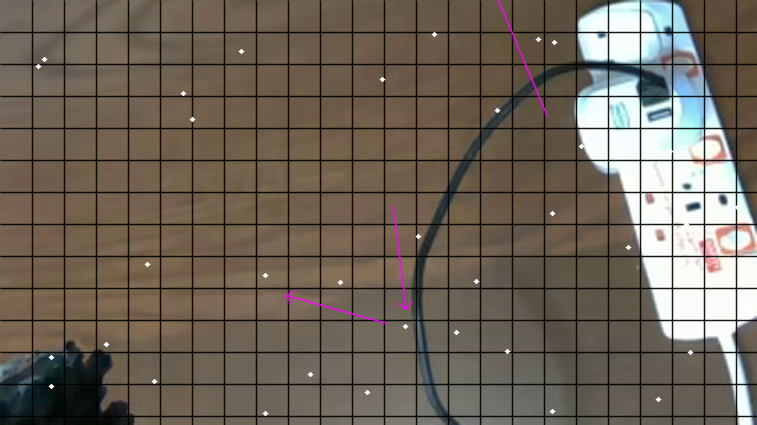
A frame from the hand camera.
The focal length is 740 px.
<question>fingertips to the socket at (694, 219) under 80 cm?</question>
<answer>yes</answer>
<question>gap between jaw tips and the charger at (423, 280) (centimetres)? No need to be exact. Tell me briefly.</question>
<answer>I estimate 40 cm.</answer>
